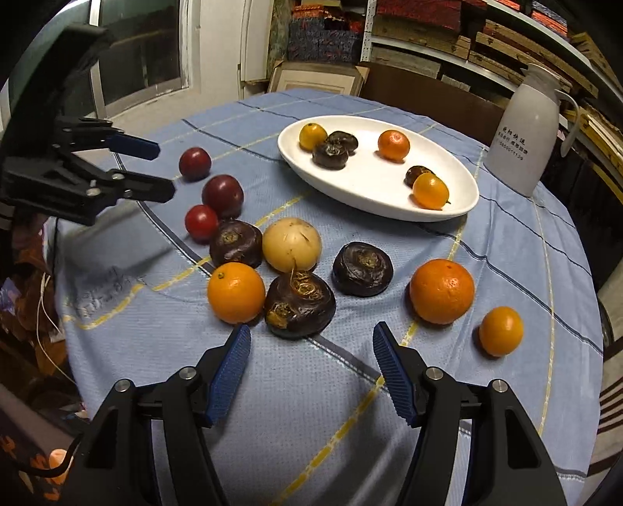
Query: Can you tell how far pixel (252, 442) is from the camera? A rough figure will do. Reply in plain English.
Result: 0.10 m from the camera.
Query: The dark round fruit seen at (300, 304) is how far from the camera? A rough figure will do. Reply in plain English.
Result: Somewhere near 0.13 m.
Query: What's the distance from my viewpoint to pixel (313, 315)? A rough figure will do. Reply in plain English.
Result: 0.13 m from the camera.
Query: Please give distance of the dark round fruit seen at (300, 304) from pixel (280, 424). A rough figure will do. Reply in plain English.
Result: My estimate is 0.07 m.
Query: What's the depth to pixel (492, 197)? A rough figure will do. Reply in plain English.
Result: 0.29 m or so.
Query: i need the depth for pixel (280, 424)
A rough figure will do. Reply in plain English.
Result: It's roughly 0.11 m from the lens.
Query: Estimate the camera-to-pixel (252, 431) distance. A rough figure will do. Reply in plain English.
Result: Looks like 0.10 m.
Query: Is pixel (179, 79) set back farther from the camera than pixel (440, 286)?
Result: yes
